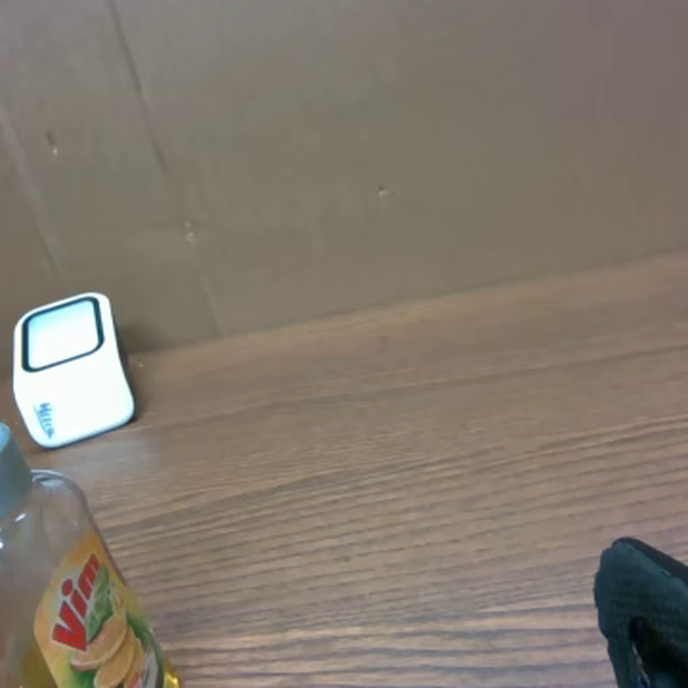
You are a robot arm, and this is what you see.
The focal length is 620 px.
(1) How much should the hand move in the plane normal to the approach direction to point right at the bottle in centimetres?
Solution: Left 8.6cm; down 11.5cm
(2) What's the along-axis gap between the gripper tips and the bottle in centimetres?
Solution: 8.6cm
